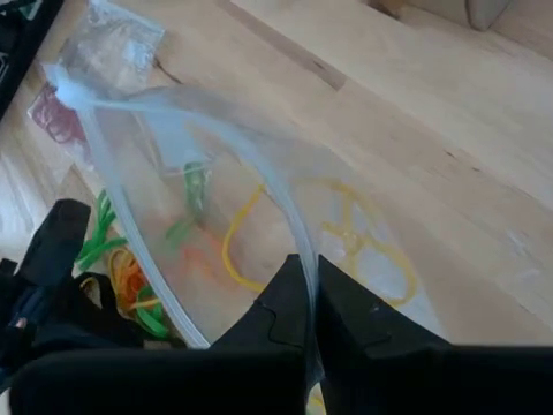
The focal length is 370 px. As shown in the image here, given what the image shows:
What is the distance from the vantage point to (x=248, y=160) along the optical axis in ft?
0.896

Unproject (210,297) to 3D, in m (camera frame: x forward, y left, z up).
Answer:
(0.272, 0.048, -0.066)

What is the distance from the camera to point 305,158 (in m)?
0.249

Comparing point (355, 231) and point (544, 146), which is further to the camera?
point (355, 231)

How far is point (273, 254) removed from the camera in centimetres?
25.1

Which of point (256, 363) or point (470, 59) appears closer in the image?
point (256, 363)

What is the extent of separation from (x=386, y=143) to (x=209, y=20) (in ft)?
0.653

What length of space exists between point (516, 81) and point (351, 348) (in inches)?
7.52

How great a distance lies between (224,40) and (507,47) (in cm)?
20.5

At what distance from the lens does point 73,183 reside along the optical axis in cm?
38.7

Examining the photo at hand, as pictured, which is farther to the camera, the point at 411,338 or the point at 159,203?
the point at 159,203

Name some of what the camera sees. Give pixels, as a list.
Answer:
- clear bag [197, 196]

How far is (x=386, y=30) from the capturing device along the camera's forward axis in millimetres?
234

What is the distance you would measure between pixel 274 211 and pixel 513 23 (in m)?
0.172

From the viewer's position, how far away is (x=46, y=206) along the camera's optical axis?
1.330ft

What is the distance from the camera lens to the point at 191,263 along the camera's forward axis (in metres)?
0.286

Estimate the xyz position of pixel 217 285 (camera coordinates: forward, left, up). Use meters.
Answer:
(0.271, 0.043, -0.056)

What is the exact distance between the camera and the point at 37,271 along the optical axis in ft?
0.678
